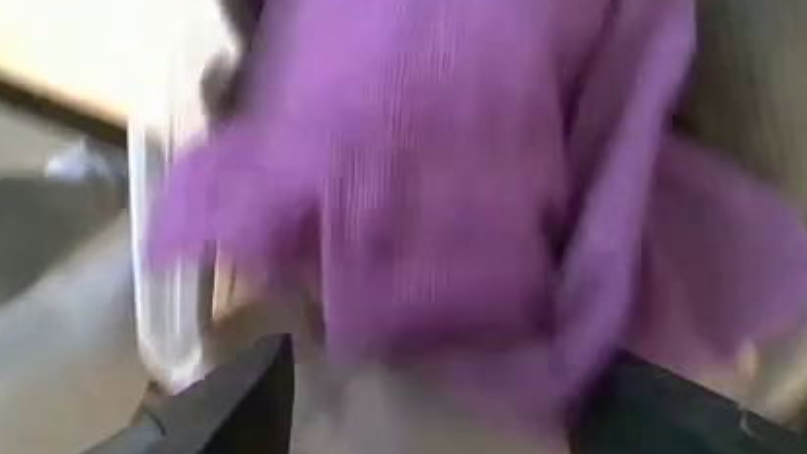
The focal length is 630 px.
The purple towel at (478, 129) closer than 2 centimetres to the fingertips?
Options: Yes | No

No

